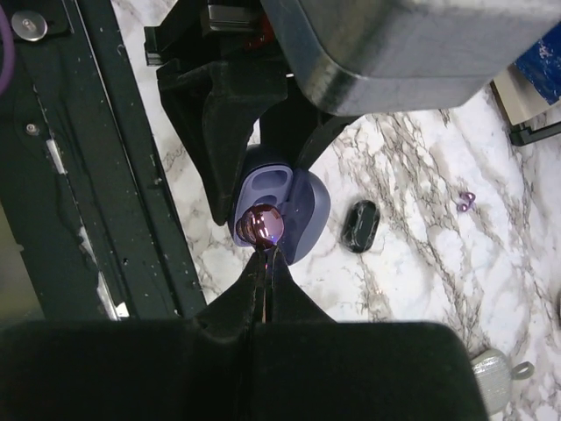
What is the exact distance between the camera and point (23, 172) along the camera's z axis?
33.9cm

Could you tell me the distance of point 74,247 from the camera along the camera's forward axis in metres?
0.352

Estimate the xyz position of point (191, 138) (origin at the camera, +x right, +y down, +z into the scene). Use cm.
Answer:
(-4.2, -3.4, 15.9)

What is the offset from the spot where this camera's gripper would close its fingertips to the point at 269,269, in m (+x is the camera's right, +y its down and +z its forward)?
(0.001, 0.000, -0.029)

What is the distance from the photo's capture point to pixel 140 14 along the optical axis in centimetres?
36.8

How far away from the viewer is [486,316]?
498 millimetres

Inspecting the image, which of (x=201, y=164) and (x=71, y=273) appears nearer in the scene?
(x=201, y=164)

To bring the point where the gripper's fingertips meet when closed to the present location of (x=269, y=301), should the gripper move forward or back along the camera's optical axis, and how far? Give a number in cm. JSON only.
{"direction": "back", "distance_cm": 5.7}

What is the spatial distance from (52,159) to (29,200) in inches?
1.84

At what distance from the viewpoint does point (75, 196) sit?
1.159 feet

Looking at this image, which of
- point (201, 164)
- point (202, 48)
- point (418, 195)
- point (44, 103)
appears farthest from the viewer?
point (418, 195)

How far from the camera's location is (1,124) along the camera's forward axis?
333 mm

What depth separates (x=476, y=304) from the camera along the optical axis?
49.3 centimetres

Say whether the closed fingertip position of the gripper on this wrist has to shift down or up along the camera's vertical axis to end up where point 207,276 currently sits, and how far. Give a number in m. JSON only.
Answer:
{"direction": "down", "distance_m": 0.053}

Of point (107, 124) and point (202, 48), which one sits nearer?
point (202, 48)

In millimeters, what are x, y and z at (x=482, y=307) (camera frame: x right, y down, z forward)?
(291, 138, 496)

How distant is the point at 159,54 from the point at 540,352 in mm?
655

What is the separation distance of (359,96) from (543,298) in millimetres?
631

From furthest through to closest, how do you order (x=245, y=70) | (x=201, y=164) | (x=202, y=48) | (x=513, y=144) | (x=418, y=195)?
1. (x=513, y=144)
2. (x=418, y=195)
3. (x=201, y=164)
4. (x=202, y=48)
5. (x=245, y=70)

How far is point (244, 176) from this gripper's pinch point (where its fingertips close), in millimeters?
39

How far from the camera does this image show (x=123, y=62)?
36.7cm

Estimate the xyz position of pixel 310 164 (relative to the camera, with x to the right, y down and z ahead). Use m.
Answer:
(0.014, -0.024, 0.172)

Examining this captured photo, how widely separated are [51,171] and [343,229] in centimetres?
33.0

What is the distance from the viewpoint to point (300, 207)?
0.172 metres

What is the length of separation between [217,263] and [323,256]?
12.9 centimetres

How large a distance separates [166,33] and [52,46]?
296 millimetres

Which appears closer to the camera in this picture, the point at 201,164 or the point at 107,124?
the point at 201,164
